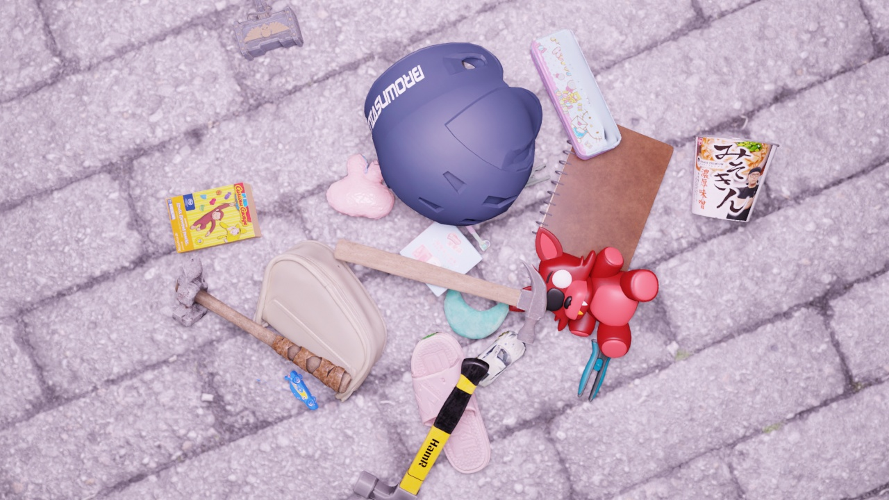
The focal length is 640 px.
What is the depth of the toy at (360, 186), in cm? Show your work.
Opposite edges: (326, 195), (394, 195)
Physical span ≈ 11.0 cm
Span in the image = 394 - 326 = 68 px
Distance from the camera = focal length * physical span / span in the image = 640 * 11.0 / 68 = 103.5 cm
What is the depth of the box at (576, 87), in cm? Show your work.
Opposite edges: (548, 34), (603, 153)
Physical span ≈ 20.7 cm
Span in the image = sqrt((603 - 548)^2 + (153 - 34)^2) = 131 px
Distance from the camera = focal length * physical span / span in the image = 640 * 20.7 / 131 = 101.1 cm
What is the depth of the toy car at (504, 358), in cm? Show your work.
Opposite edges: (479, 383), (525, 343)
Physical span ≈ 9.9 cm
Span in the image = sqrt((525 - 479)^2 + (383 - 343)^2) = 61 px
Distance from the camera = focal length * physical span / span in the image = 640 * 9.9 / 61 = 103.9 cm
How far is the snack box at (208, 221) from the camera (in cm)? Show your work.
Opposite edges: (171, 225), (255, 208)
Physical span ≈ 14.0 cm
Span in the image = sqrt((255 - 171)^2 + (225 - 208)^2) = 86 px
Distance from the camera = focal length * physical span / span in the image = 640 * 14.0 / 86 = 104.2 cm
